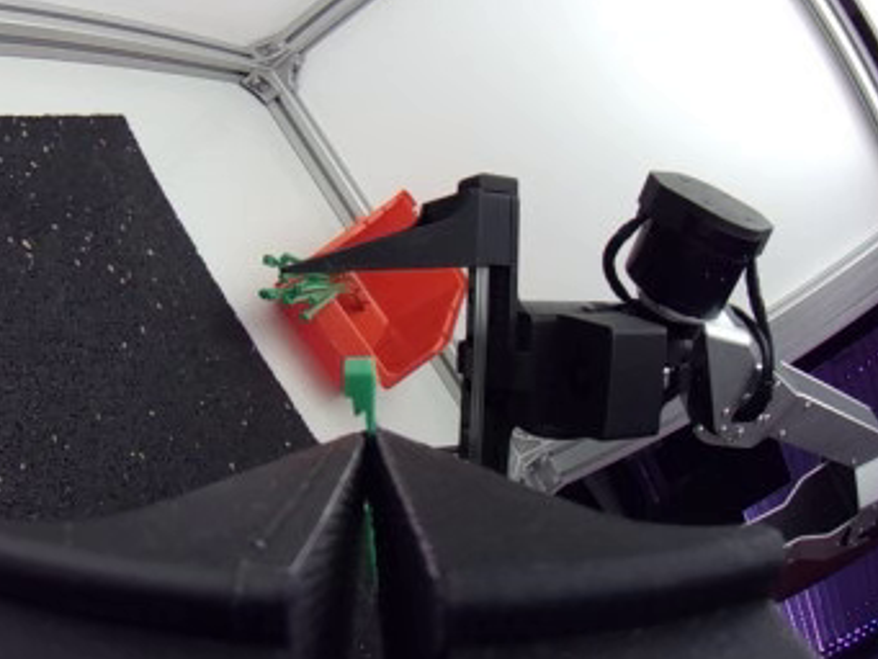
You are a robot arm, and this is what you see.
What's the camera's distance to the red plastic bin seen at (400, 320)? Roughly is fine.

~29 inches

